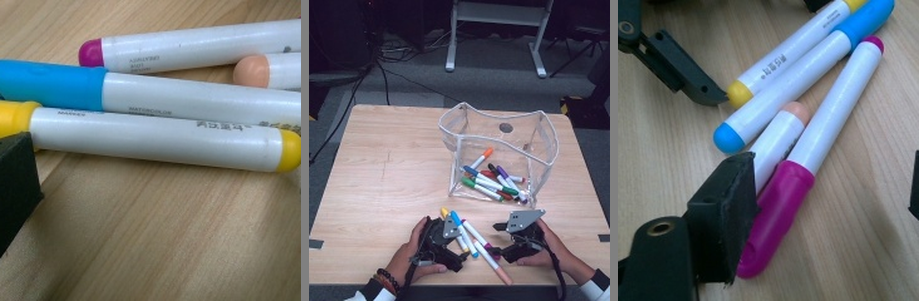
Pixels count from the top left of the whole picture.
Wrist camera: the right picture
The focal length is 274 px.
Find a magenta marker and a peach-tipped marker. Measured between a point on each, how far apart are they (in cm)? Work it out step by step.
Magenta marker: pixel (815, 151), depth ≈ 11.7 cm
Peach-tipped marker: pixel (780, 142), depth ≈ 12.0 cm
Offset across the image ≈ 1.6 cm
Depth offset = 12.0 − 11.7 = 0.3 cm
Total distance = √(offset across the image² + depth offset²) = √(1.6² + 0.3²) = 1.6 cm
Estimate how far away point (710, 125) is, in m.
0.14
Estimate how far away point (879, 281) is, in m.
0.11
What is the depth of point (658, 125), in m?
0.14
